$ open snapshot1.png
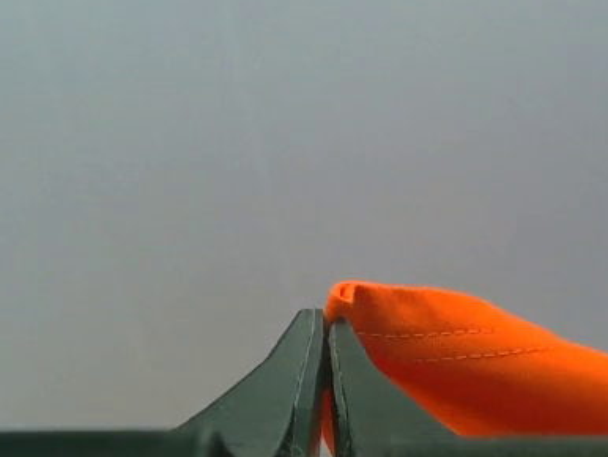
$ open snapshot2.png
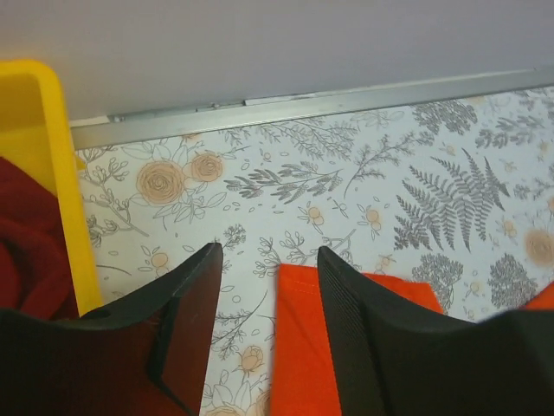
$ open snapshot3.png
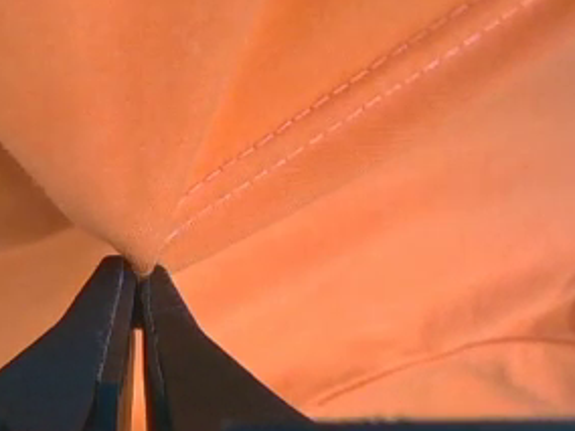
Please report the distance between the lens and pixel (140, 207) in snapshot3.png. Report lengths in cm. Looks like 15.1 cm.
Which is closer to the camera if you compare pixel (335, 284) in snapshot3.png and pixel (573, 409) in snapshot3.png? I'd say pixel (335, 284) in snapshot3.png.
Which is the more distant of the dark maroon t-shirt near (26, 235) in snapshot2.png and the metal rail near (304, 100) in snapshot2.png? The metal rail, it's more distant.
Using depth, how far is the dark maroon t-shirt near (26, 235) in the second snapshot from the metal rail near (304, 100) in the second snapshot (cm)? Around 26.0 cm, point to point.
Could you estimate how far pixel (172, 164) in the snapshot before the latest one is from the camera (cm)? Maybe 29.6 cm.
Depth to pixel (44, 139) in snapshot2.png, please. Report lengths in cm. The camera is 27.6 cm from pixel (44, 139) in snapshot2.png.
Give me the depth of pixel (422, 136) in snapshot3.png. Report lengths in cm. Its depth is about 19.1 cm.
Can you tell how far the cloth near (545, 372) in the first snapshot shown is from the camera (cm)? I'd estimate 14.1 cm.
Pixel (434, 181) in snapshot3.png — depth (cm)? The camera is 20.4 cm from pixel (434, 181) in snapshot3.png.
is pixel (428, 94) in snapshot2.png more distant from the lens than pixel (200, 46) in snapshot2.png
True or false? True
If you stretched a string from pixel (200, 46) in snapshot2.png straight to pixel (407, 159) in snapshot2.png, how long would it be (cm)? ~22.7 cm
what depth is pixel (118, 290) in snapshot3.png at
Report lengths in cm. Roughly 12.2 cm from the viewpoint.
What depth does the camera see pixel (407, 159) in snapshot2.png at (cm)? Looks like 34.8 cm.
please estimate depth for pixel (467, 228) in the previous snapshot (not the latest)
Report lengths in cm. About 34.3 cm.
